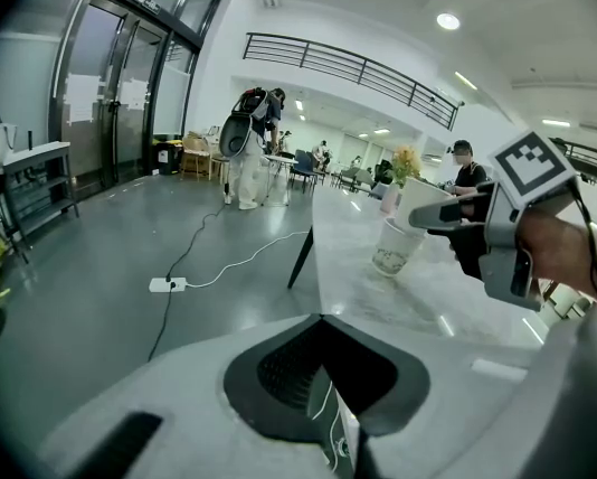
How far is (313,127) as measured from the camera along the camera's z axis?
4.897 m

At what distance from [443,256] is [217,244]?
1520mm

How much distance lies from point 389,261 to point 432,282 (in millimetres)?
124

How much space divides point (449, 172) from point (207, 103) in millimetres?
6059

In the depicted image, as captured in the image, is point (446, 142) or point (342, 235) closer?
point (342, 235)

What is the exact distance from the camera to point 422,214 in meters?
0.169

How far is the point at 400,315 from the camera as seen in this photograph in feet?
0.637

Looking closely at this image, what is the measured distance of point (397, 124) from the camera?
3.695 metres

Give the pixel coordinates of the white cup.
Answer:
(423, 202)

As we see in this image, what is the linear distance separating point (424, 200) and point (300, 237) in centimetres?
164.2

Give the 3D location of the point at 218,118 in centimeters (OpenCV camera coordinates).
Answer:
(-203.8, -290.5, 344.4)

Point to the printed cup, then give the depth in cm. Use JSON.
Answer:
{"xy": [395, 250], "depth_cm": 23.9}

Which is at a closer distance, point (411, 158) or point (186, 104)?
point (411, 158)

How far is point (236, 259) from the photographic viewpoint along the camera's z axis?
1321 mm

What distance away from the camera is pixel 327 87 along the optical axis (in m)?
3.186

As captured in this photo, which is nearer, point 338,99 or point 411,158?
point 411,158

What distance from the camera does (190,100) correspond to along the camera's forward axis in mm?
2538

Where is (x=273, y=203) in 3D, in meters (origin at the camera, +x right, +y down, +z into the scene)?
(-0.391, -0.554, 2.561)

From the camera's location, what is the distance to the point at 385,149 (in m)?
4.787
